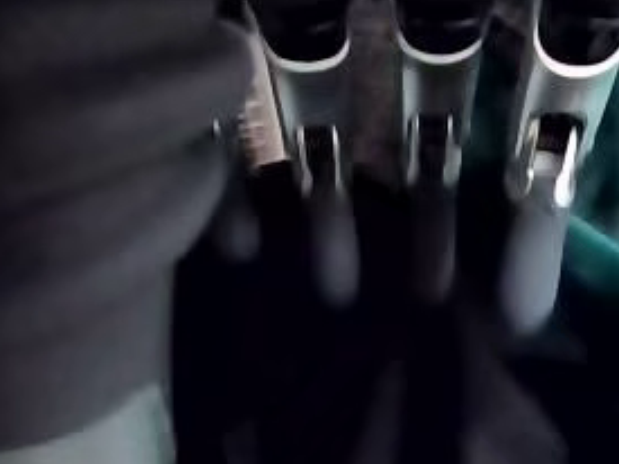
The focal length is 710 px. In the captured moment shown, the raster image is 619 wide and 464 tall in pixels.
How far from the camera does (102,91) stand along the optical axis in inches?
3.02

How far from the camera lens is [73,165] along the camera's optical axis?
0.259ft

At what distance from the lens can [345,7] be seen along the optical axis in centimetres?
9.6

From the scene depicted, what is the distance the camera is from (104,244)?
0.271 feet

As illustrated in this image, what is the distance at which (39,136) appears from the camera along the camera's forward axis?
2.94 inches

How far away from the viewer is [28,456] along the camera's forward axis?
54 millimetres

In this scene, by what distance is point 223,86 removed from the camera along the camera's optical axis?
2.62 inches

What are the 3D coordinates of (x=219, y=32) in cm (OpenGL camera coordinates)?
(-0.7, 1.6, -6.5)

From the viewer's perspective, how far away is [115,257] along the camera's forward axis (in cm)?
7.9

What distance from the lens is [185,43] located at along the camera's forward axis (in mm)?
72

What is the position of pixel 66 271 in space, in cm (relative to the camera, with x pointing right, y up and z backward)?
(-2.1, -0.4, -6.6)

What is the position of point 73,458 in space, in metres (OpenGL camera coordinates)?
(-0.018, -0.018, -0.055)
